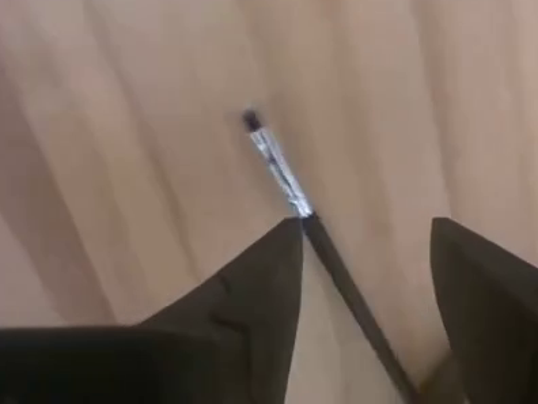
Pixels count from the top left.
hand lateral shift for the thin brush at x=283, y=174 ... 2.4 cm to the left
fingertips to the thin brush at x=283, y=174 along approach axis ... 3.0 cm
